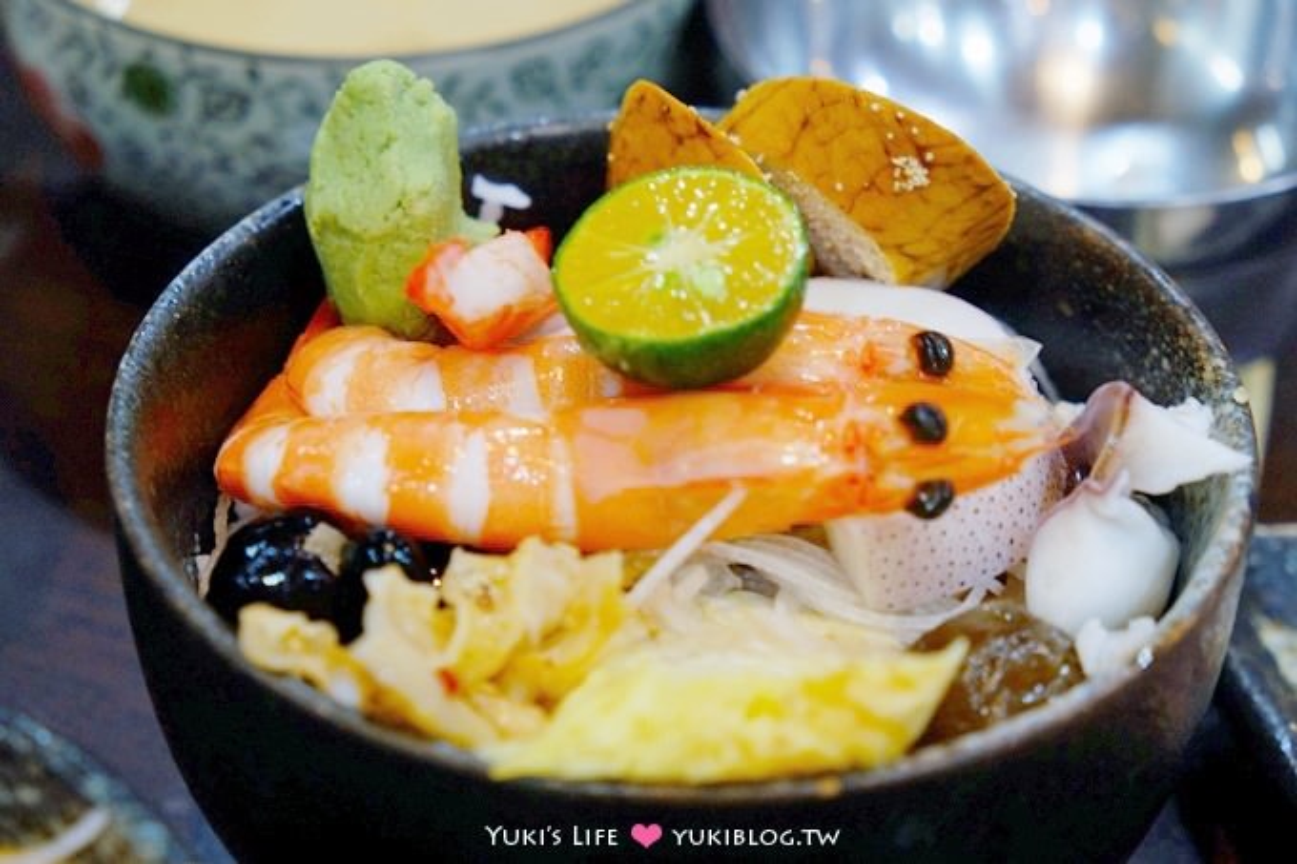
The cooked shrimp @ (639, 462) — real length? 10.1 centimetres.
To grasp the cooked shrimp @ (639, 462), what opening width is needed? 1.7 centimetres.
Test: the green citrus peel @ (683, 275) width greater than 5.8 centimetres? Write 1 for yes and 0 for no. 0
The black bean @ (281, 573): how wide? 1.1 centimetres.
